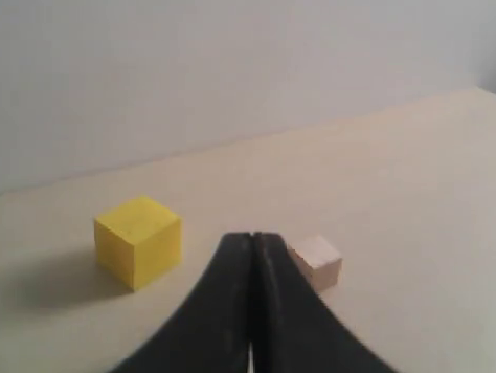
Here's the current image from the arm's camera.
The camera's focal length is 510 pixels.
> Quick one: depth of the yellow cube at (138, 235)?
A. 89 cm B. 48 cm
B.
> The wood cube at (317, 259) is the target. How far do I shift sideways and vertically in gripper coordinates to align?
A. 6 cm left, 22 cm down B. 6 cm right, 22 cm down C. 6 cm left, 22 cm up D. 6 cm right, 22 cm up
B.
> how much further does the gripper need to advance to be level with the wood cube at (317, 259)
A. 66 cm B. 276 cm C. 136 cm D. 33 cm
D.
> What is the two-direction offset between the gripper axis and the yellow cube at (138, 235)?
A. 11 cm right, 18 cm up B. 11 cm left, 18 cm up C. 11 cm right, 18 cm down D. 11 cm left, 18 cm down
D.
